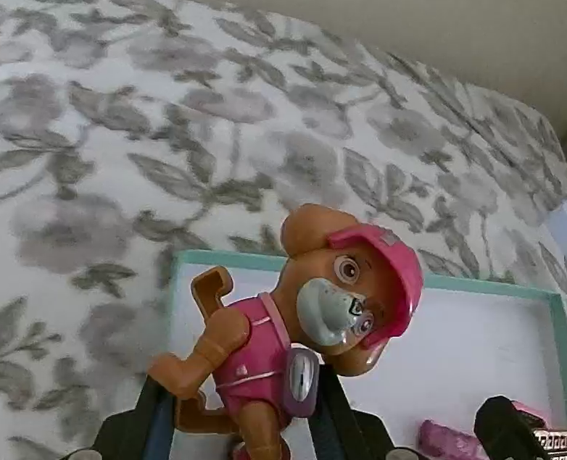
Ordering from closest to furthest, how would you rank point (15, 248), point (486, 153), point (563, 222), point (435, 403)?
1. point (15, 248)
2. point (435, 403)
3. point (563, 222)
4. point (486, 153)

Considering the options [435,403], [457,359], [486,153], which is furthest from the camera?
[486,153]

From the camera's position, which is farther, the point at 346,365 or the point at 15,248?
the point at 15,248

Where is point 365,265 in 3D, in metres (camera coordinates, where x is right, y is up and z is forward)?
(0.021, -0.009, 0.111)

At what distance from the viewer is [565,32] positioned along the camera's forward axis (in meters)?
0.432

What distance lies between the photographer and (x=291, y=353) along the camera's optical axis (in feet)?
0.329

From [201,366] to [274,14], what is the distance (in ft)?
1.355

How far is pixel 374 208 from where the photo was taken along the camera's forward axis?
32.7cm

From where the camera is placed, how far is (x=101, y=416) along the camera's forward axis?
0.203 meters

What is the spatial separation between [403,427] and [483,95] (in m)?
0.394

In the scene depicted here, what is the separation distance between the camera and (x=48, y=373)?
0.206 m

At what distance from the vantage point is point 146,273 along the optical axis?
251 mm

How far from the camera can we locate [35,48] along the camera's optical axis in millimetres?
319

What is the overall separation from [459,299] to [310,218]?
0.731ft

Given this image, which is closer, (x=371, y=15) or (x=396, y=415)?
(x=396, y=415)

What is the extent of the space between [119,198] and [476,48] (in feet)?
1.445

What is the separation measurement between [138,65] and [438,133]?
275 mm

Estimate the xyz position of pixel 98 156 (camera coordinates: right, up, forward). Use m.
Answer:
(-0.123, 0.051, 0.280)

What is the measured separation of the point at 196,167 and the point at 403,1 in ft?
1.041

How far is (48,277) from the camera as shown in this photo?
23.2cm

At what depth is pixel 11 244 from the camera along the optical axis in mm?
234

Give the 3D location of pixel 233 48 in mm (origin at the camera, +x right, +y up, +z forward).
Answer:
(-42, 165, 377)

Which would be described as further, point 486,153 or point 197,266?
point 486,153
